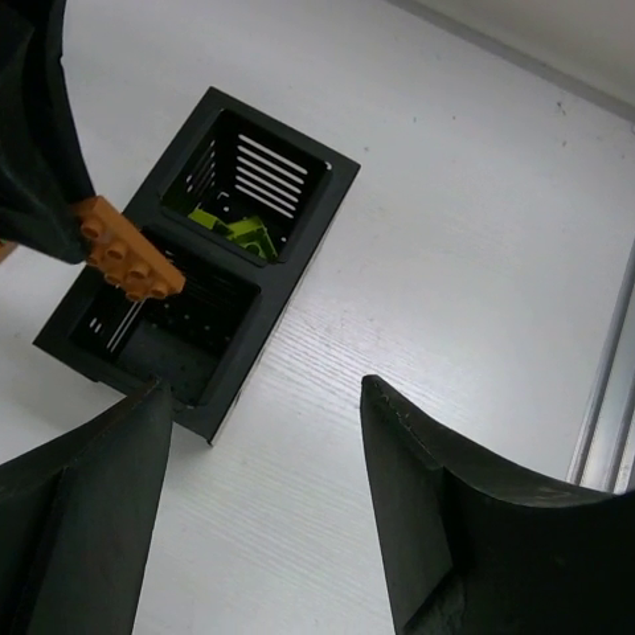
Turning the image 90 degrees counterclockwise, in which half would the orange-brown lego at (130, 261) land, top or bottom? bottom
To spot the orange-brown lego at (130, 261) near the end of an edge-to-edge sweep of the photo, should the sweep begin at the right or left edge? right
